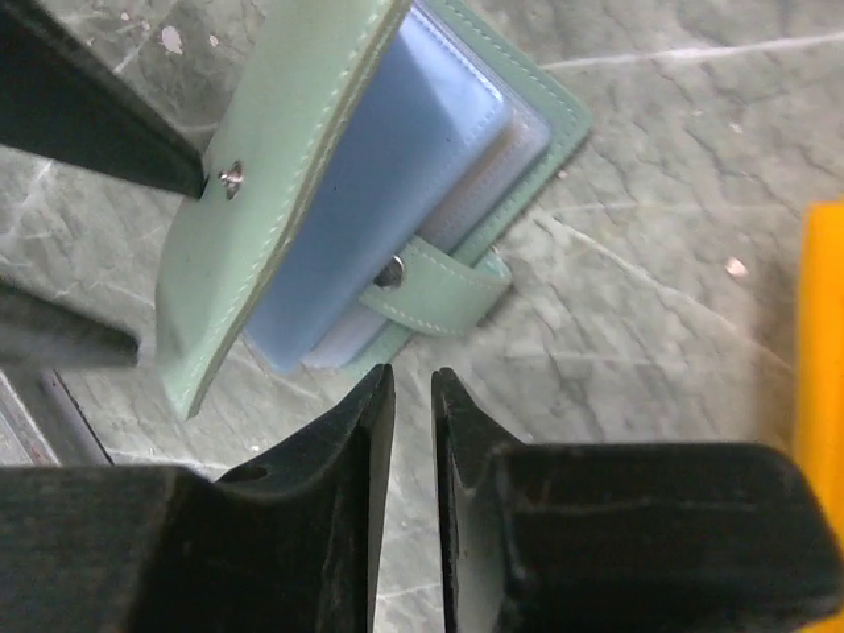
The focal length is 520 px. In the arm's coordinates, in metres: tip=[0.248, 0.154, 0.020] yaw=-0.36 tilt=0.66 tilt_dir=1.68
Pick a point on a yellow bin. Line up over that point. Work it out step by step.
Yellow bin: at (819, 438)
Spot straight below the gripper: (433, 357)
Gap right in the picture ~ 0.091 m
Gap up in the picture ~ 0.008 m (measured in the arm's xy plane; from this camera angle, the point appears below the landing spot)
Picture right, in the arm's axes = (cos(yaw), sin(yaw)) = (cos(-0.36), sin(-0.36)) = (0.936, -0.352)
Picture up, in the arm's axes = (-sin(yaw), cos(yaw)) = (0.352, 0.936)
Move = gap right * picture right + gap up * picture up = 0.091 * (0.936, -0.352) + 0.008 * (0.352, 0.936) = (0.088, -0.025) m
New position = tip + move = (0.248, 0.154) + (0.088, -0.025) = (0.336, 0.129) m
Distance to move = sqrt(0.088**2 + (-0.025)**2) = 0.091 m
Lined up before the move (within 0.02 m)? 0.091 >= 0.02, so no
